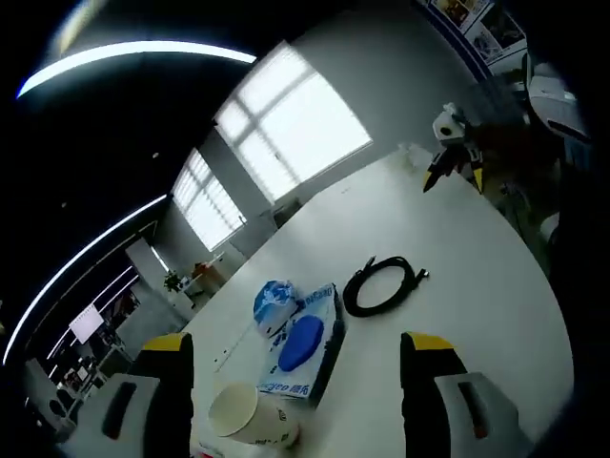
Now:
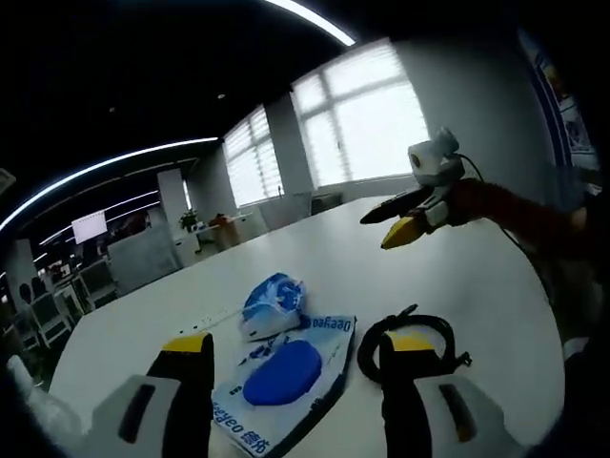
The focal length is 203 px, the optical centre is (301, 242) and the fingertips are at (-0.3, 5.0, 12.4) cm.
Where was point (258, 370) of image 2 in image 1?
[283, 350]
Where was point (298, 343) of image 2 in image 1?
[302, 319]
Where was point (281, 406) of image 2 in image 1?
[307, 361]
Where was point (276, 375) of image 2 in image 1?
[295, 346]
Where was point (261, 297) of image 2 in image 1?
[263, 301]
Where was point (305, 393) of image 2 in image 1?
[318, 344]
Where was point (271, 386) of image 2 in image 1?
[294, 354]
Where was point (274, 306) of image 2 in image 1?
[274, 302]
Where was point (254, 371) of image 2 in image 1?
[281, 352]
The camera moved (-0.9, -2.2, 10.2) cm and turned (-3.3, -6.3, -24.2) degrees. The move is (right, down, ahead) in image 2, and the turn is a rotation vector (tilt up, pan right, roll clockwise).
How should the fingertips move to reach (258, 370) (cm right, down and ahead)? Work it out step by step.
In image 1: (283, 350)
Lens distortion: too large to triangulate
Estimated depth ~ 20.9 cm
Right of the camera ~ -5.2 cm
Down from the camera ~ 15.8 cm
Offset = (right, down, depth) - fingertips = (-5.2, 15.8, 20.9) - (-0.3, 5.0, 12.4) = (-4.9, 10.8, 8.5) cm
If I closed now, would that point be between the fingertips? no
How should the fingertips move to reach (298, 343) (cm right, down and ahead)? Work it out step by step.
In image 1: (302, 319)
Lens distortion: too large to triangulate
Estimated depth ~ 24.9 cm
Right of the camera ~ -0.3 cm
Down from the camera ~ 13.5 cm
Offset = (right, down, depth) - fingertips = (-0.3, 13.5, 24.9) - (-0.3, 5.0, 12.4) = (0.0, 8.5, 12.5) cm
If I closed now, would that point be between the fingertips? no
